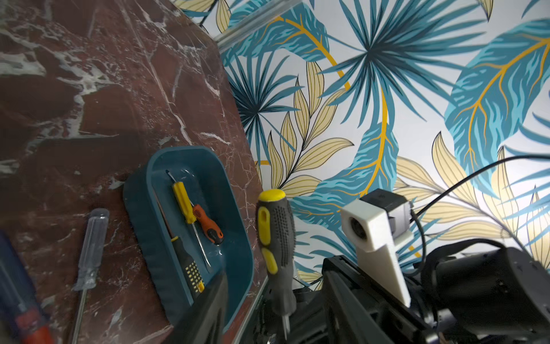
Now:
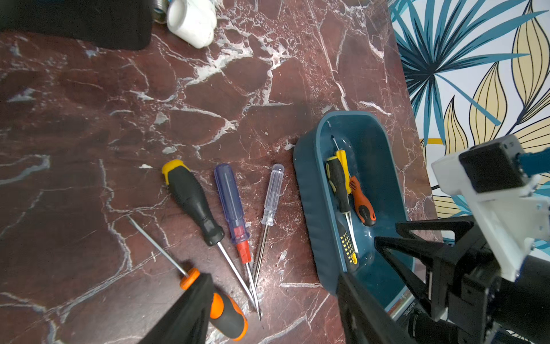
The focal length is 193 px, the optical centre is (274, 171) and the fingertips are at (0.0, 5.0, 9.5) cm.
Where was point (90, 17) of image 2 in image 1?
out of view
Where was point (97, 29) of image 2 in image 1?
out of view
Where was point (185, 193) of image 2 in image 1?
out of view
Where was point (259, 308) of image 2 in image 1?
out of view
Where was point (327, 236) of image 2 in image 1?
[171, 274]
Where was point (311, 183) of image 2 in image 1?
[147, 222]
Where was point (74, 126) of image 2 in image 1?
out of view
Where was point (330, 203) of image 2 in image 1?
[169, 242]
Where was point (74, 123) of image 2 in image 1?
out of view
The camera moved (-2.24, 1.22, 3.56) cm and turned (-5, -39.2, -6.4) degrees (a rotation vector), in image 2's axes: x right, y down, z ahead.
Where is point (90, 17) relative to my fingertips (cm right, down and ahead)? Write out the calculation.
Same point in image 1: out of view, so can't triangulate
Estimated depth ≈ 14.6 cm
Right of the camera ≈ -14.0 cm
Down from the camera ≈ -10.9 cm
From the fingertips = (right, down, depth) − fingertips = (-14.0, -10.9, 14.6) − (0.0, 5.0, 9.5) = (-14.0, -15.9, 5.1) cm
Between the fingers? no
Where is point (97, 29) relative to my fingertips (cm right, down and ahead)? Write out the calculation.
Same point in image 1: out of view, so can't triangulate
Estimated depth ≈ 15.8 cm
Right of the camera ≈ -14.6 cm
Down from the camera ≈ -10.9 cm
From the fingertips = (right, down, depth) − fingertips = (-14.6, -10.9, 15.8) − (0.0, 5.0, 9.5) = (-14.6, -15.9, 6.3) cm
Between the fingers? no
